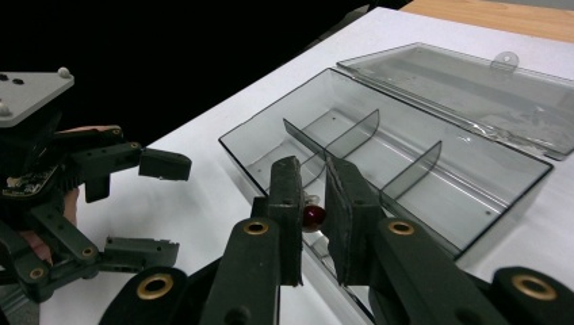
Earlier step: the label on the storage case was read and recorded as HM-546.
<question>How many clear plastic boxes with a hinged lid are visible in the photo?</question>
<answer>There is one clear plastic box with a hinged lid.</answer>
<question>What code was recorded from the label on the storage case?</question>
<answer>HM-546</answer>
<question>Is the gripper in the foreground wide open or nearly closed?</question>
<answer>Nearly closed</answer>
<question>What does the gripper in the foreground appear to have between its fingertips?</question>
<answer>A small, round, dark red object</answer>
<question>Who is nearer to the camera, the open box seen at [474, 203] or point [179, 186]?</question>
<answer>The open box seen at [474, 203].</answer>
